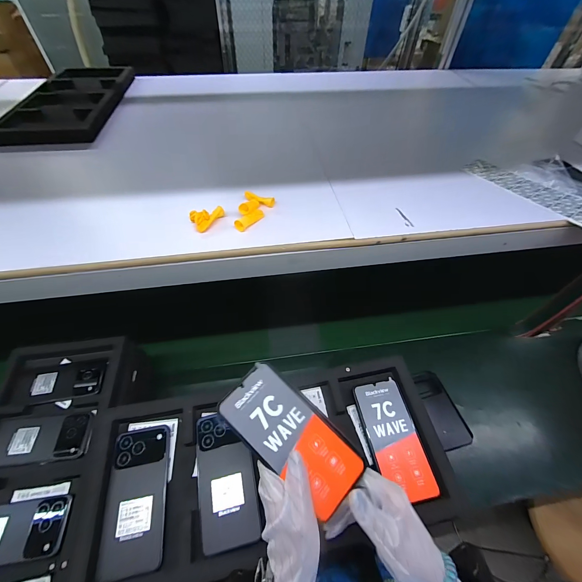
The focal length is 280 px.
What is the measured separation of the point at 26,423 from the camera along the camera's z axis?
0.516m

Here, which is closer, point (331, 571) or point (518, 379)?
point (331, 571)

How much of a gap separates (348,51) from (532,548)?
2.580 metres

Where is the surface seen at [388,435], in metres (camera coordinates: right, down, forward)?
(0.146, 0.216, 0.416)

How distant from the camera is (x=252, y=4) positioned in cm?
149.7

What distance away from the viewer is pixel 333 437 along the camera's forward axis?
12.24 inches

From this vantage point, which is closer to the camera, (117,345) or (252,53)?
(117,345)

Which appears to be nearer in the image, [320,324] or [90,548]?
[90,548]

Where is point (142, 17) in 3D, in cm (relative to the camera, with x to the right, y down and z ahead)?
(-84.9, -156.0, 162.6)

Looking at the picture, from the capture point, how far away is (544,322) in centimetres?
78.9

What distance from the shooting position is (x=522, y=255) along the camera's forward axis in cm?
72.2

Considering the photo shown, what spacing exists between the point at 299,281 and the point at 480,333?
1.877 ft

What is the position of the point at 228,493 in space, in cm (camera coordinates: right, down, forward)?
(-8.4, 27.4, 37.7)

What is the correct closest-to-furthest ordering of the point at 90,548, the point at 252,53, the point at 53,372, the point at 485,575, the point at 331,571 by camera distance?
the point at 485,575
the point at 90,548
the point at 331,571
the point at 53,372
the point at 252,53

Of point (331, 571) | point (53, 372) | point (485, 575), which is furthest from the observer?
point (53, 372)

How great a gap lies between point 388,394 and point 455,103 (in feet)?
4.627

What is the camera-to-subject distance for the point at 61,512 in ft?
1.438

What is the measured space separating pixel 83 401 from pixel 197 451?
290 mm

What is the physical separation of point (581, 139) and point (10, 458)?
1435 millimetres

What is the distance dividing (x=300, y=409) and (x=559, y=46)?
237.0cm

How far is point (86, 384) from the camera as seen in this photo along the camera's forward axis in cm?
55.3

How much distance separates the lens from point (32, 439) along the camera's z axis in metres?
0.497

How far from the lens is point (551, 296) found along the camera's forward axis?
0.742 metres
